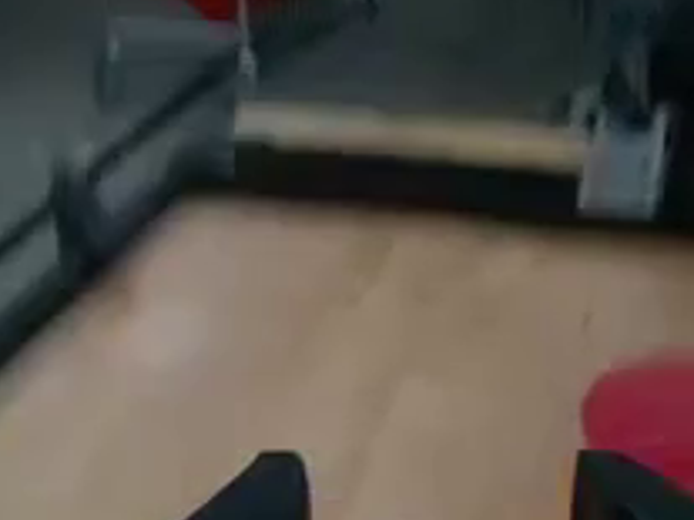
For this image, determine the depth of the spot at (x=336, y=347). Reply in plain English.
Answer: Along the camera's viewing axis, the spot at (x=336, y=347) is 62.5 cm out.
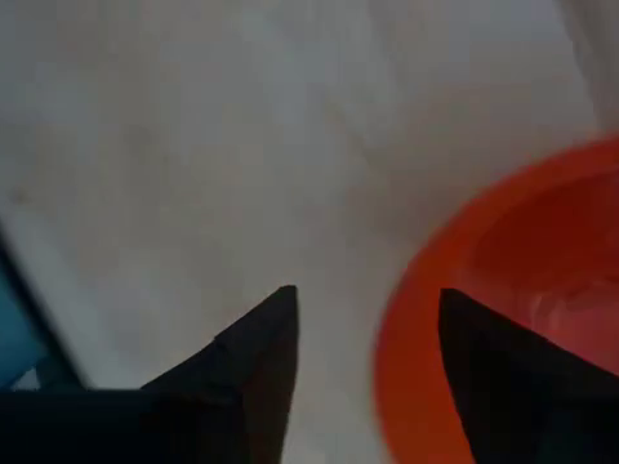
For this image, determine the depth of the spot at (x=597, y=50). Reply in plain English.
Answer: Along the camera's viewing axis, the spot at (x=597, y=50) is 9.7 cm out.
